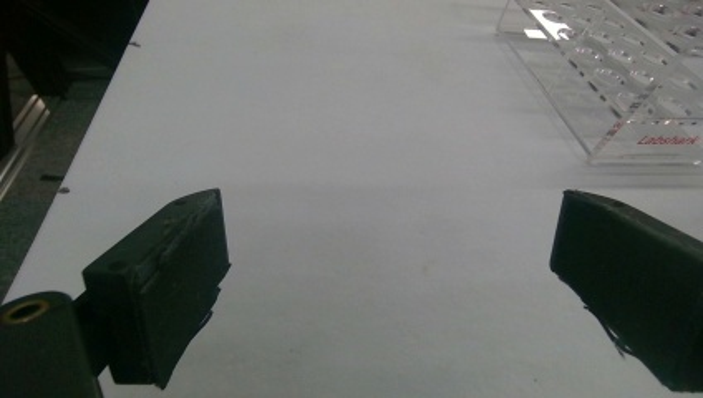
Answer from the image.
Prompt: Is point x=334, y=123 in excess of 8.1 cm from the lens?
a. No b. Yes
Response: b.

